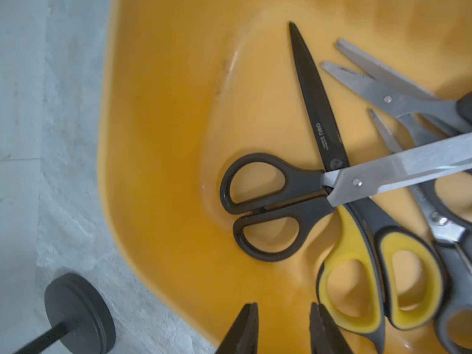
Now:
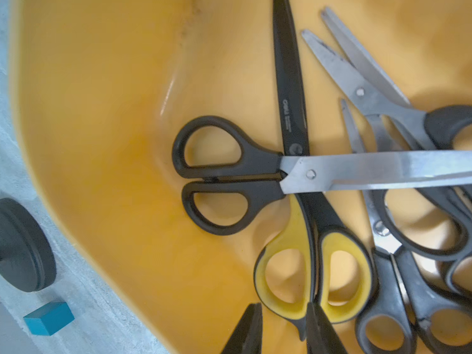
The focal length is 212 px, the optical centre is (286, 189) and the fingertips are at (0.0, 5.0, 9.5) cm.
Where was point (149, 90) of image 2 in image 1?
[194, 143]
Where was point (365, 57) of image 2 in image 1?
[385, 69]
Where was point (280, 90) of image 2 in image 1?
[311, 116]
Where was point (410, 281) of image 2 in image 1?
out of view
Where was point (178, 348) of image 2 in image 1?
out of view
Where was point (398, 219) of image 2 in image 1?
[454, 205]
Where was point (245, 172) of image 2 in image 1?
[292, 195]
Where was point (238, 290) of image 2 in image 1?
[305, 314]
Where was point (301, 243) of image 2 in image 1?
[359, 251]
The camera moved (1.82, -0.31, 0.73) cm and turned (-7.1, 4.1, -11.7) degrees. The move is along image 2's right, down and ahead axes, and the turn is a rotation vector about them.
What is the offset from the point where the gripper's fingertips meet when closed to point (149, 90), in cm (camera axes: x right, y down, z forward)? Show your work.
Match in image 1: (194, 143)
Lens distortion: small
Without the rotation = (194, 143) rotated by (7.1, -4.1, 11.7) degrees = (186, 92)
Disparity in x = 186 - 149 = 37 px
Pixels from centre = 186 - 286 = -100 px
Depth = (focal length * move right - pixels from centre * move ahead) / disparity = (212 * 1.82 - (-100) * 0.73) / 37 = (385.84 - (-73)) / 37 = 458.84 / 37 = 12.4 cm
Right of the camera ≈ -8.0 cm
Down from the camera ≈ -5.4 cm
From the fingertips = (right, down, depth) - fingertips = (-8.0, -5.4, 12.4) - (0.0, 5.0, 9.5) = (-8.0, -10.4, 2.9) cm
Would the fingertips close on that exact spot? no
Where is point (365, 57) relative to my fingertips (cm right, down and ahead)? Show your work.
Match in image 1: (385, 69)
Lens distortion: small, but non-square pixels can throw off triangulation
Depth by eye ≈ 9.1 cm
Right of the camera ≈ 3.4 cm
Down from the camera ≈ -5.3 cm
From the fingertips = (right, down, depth) - fingertips = (3.4, -5.3, 9.1) - (0.0, 5.0, 9.5) = (3.4, -10.3, -0.4) cm
Would the fingertips close on that exact spot? no
